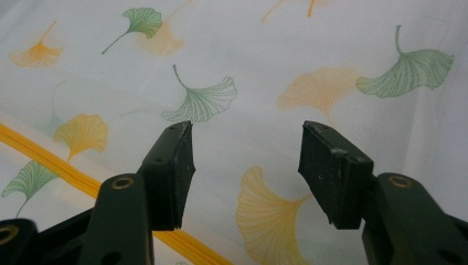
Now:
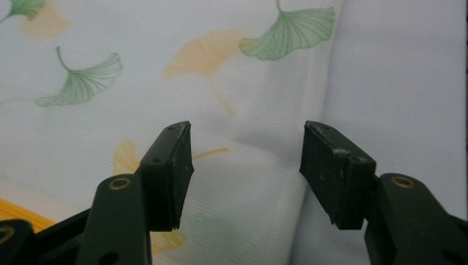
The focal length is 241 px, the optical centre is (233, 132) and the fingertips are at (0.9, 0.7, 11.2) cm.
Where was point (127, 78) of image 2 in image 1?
[242, 103]
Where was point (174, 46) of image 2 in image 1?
[288, 78]
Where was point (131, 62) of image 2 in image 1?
[245, 87]
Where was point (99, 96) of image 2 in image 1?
[218, 117]
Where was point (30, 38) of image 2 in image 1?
[148, 54]
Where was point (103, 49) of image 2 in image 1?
[216, 71]
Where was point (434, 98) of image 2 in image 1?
out of view
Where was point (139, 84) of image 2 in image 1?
[255, 110]
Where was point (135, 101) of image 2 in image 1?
[252, 125]
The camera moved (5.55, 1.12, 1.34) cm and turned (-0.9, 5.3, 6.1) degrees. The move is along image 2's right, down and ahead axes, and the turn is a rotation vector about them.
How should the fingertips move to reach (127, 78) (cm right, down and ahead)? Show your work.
Same point in image 1: (242, 103)
Lens distortion: small
Without the rotation = (242, 103) rotated by (0.9, -5.3, -6.1) degrees = (216, 100)
Parallax in x = 216 - 127 = 89 px
Pixels from centre = 216 - 233 = -17 px
Depth = (focal length · move right - pixels from centre · move ahead) / parallax = (241 · 5.55 - (-17) · 1.34) / 89 = (1337.55 - (-22.78)) / 89 = 1360.33 / 89 = 15.3 cm
Right of the camera = (x - centre x) · depth / focal length = (127 - 233) · 15.3 / 241 = -6.7 cm
Down from the camera = (y - centre y) · depth / focal length = (78 - 132) · 15.3 / 241 = -3.4 cm
Offset = (right, down, depth) - fingertips = (-6.7, -3.4, 15.3) - (0.9, 0.7, 11.2) = (-7.6, -4.1, 4.1) cm
Would closing now pinch that exact spot? no
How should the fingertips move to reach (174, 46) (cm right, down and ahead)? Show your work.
Same point in image 1: (288, 78)
Lens distortion: small
Without the rotation = (288, 78) rotated by (0.9, -5.3, -6.1) degrees = (259, 71)
Parallax in x = 259 - 174 = 85 px
Pixels from centre = 259 - 233 = 26 px
Depth = (focal length · move right - pixels from centre · move ahead) / parallax = (241 · 5.55 - 26 · 1.34) / 85 = (1337.55 - 34.84) / 85 = 1302.71 / 85 = 15.3 cm
Right of the camera = (x - centre x) · depth / focal length = (174 - 233) · 15.3 / 241 = -3.7 cm
Down from the camera = (y - centre y) · depth / focal length = (46 - 132) · 15.3 / 241 = -5.5 cm
Offset = (right, down, depth) - fingertips = (-3.7, -5.5, 15.3) - (0.9, 0.7, 11.2) = (-4.6, -6.2, 4.1) cm
Would closing now pinch that exact spot? no
